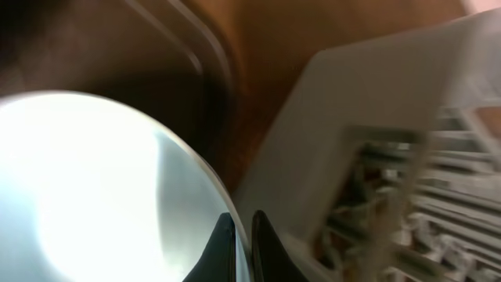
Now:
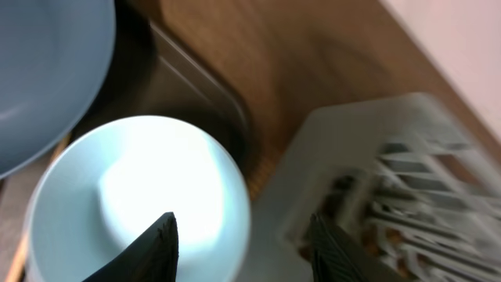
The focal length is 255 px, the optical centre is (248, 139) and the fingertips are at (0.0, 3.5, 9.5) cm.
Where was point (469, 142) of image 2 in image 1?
out of view
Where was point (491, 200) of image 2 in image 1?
out of view
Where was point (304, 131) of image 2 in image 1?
[306, 82]
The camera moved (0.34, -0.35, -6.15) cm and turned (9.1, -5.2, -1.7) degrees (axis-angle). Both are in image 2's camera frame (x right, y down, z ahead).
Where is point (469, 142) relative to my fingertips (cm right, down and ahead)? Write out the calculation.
Match in image 1: out of view, so can't triangulate
Depth by eye ≈ 17.9 cm
Right of the camera ≈ 15.7 cm
Down from the camera ≈ 0.2 cm
From the fingertips = (right, down, depth) - fingertips = (15.7, 0.2, 17.9) - (0.0, 3.5, 9.5) = (15.7, -3.3, 8.4) cm
Between the fingers? no
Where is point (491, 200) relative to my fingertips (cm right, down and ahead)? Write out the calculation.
Match in image 1: out of view, so can't triangulate
Depth by eye ≈ 21.0 cm
Right of the camera ≈ 20.3 cm
Down from the camera ≈ 5.0 cm
From the fingertips = (right, down, depth) - fingertips = (20.3, 5.0, 21.0) - (0.0, 3.5, 9.5) = (20.3, 1.5, 11.5) cm
Between the fingers? no
